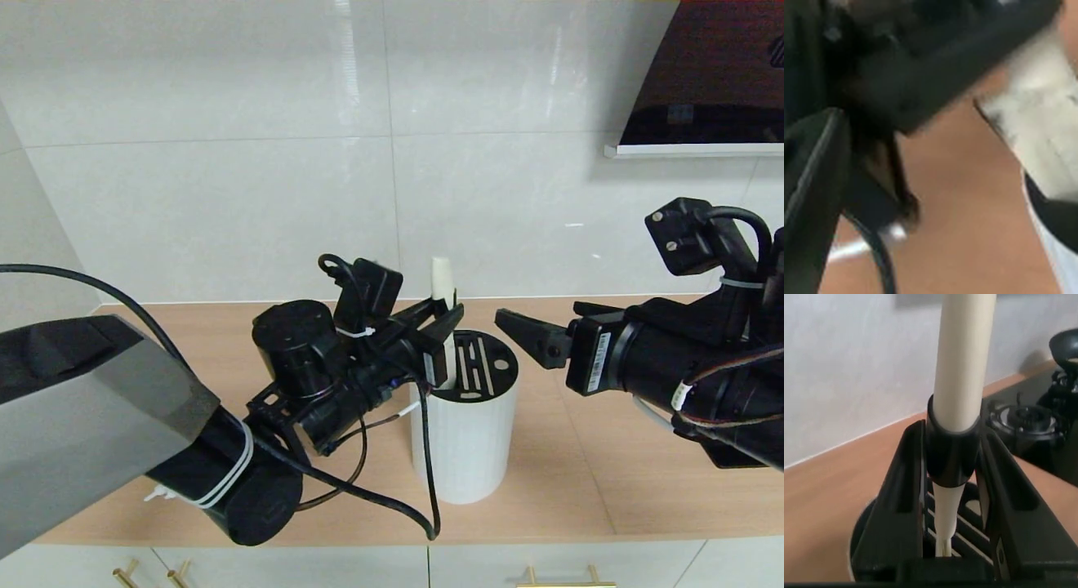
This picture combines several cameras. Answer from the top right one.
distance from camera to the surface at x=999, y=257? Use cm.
Approximately 56.6 centimeters
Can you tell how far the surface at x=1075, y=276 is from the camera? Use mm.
Approximately 323 millimeters
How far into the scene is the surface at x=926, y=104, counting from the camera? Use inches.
Approximately 10.0 inches
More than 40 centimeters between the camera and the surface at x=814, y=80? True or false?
False
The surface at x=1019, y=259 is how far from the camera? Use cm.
Approximately 55.6 centimeters
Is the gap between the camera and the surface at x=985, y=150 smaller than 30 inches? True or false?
True
